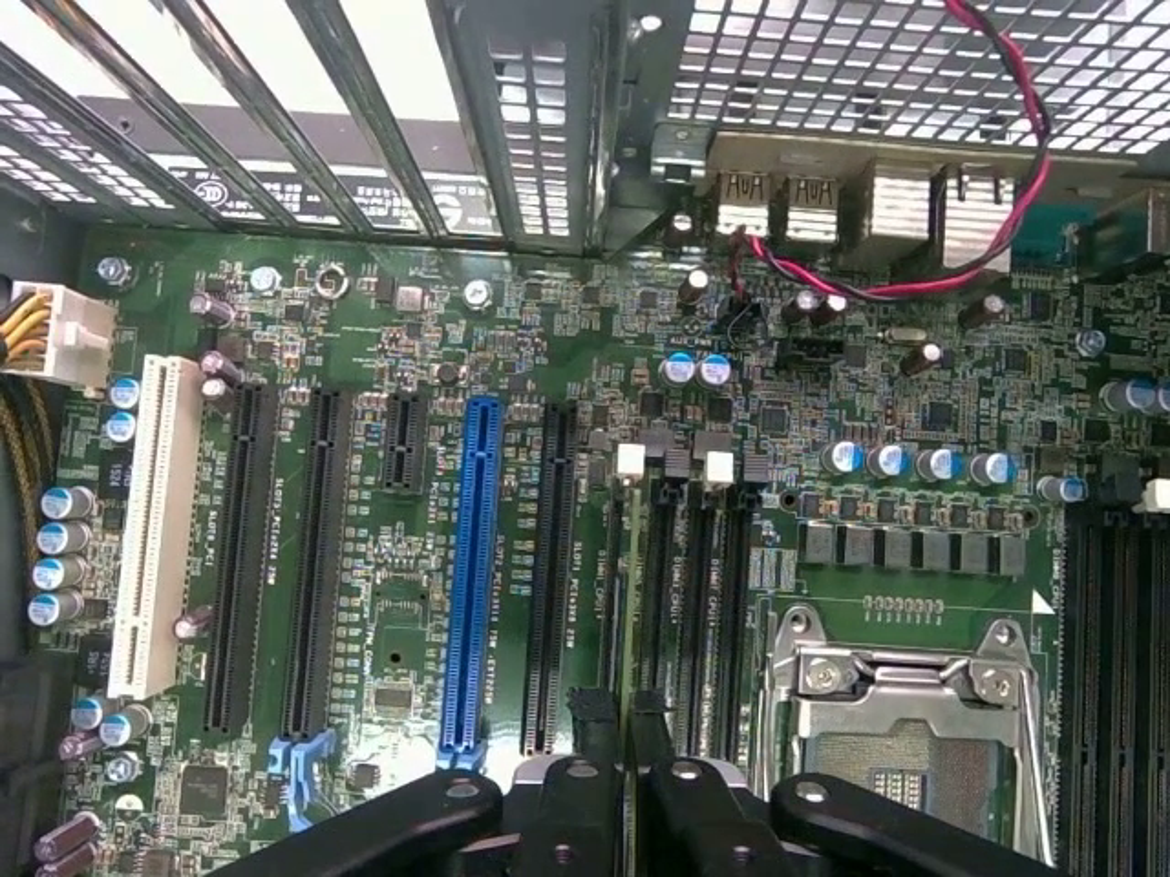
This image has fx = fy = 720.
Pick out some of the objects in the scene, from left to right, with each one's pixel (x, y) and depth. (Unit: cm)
1. white power connector: [81, 329], 17.9 cm
2. green motherboard: [834, 547], 19.2 cm

